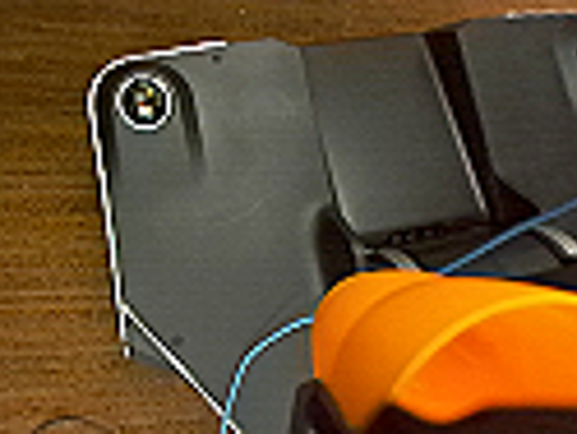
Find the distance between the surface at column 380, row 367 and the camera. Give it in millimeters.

Approximately 108 millimeters.

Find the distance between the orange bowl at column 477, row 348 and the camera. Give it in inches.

Approximately 6.0 inches.

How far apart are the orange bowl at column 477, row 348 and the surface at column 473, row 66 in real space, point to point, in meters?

Approximately 0.444 meters.

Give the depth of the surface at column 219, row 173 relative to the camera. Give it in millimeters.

Approximately 414 millimeters.

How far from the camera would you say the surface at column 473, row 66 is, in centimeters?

Approximately 50.9 centimeters.

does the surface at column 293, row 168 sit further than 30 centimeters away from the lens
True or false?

True.

